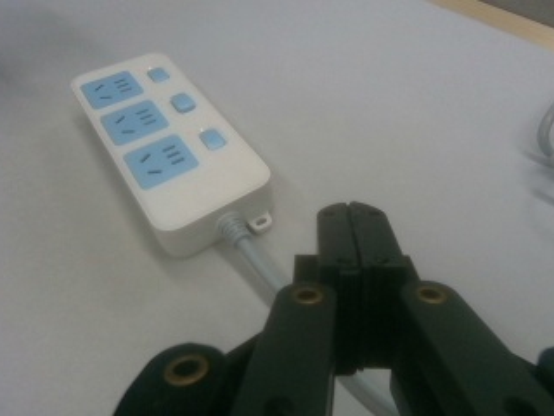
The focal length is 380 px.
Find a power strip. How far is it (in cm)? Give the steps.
Pixel: (196, 175)
Edge pixels: (126, 180), (228, 121)
Size in the image = sqrt((228 - 126)^2 + (180 - 121)^2) = 118 px
Real size: about 7.1 cm
Distance from the camera = focal length * real size / size in the image = 380 * 7.1 / 118 = 22.9 cm
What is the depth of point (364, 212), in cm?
11.6
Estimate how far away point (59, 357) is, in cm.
17.9
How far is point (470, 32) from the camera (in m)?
0.380
